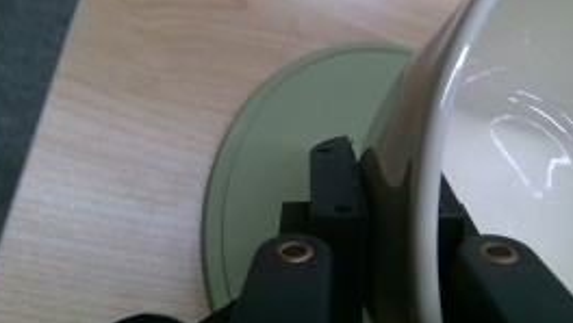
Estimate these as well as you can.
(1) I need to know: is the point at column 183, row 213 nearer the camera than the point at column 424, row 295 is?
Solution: no
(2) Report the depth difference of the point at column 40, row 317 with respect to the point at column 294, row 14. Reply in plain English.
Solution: -5.9 cm.
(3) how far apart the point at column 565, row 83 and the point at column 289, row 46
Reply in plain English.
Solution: My estimate is 9.8 cm.
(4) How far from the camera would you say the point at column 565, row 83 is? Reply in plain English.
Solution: 13.9 cm.
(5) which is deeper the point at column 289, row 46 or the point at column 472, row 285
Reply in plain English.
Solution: The point at column 289, row 46 is the more distant one.
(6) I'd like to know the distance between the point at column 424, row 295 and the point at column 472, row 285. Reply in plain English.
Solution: About 0.7 cm.
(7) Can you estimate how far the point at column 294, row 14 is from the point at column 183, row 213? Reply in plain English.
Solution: approx 9.2 cm
